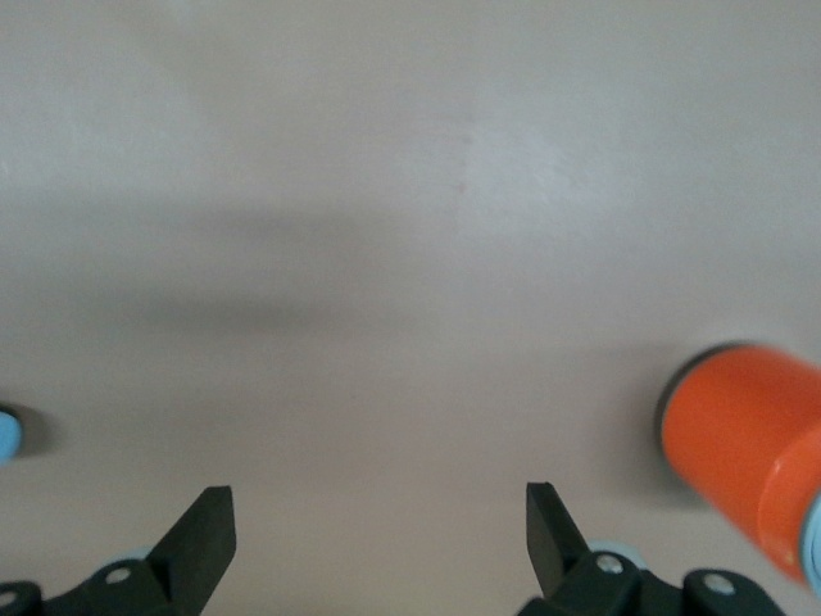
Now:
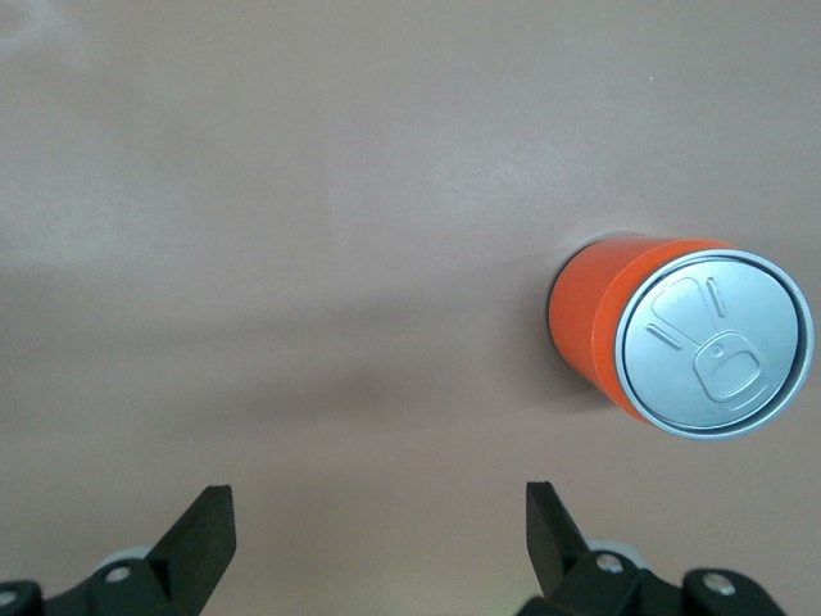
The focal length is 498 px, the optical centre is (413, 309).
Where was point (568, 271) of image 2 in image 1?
[703, 377]
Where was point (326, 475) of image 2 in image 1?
[384, 539]
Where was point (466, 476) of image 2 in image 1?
hidden
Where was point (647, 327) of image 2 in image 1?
out of view
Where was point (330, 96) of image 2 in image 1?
[480, 131]
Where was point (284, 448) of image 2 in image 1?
[343, 506]
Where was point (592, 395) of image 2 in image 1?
[683, 497]
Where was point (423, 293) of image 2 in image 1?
[535, 368]
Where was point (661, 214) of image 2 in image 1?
[800, 327]
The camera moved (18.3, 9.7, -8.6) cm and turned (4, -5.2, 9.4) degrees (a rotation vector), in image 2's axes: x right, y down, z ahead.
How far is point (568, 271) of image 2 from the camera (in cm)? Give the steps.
In image 1: (703, 377)
Lens distortion: small
With the camera's turn undone = (703, 377) rotated by (-4, 5.2, -9.4) degrees = (781, 362)
Shift in x = 781 - 568 = 213 px
Pixels from centre = 781 - 413 = 368 px
Depth = (focal length · move right - pixels from centre · move ahead) / shift = (498 · 18.3 - 368 · (-8.6)) / 213 = (9113.4 - (-3164.8)) / 213 = 12278.2 / 213 = 57.6 cm
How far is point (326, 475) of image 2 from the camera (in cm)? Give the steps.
In image 1: (384, 539)
Lens distortion: small
With the camera's turn undone = (384, 539) rotated by (-4, 5.2, -9.4) degrees = (471, 581)
Shift in x = 471 - 326 = 145 px
Pixels from centre = 471 - 413 = 58 px
Depth = (focal length · move right - pixels from centre · move ahead) / shift = (498 · 18.3 - 58 · (-8.6)) / 145 = (9113.4 - (-498.8)) / 145 = 9612.2 / 145 = 66.3 cm
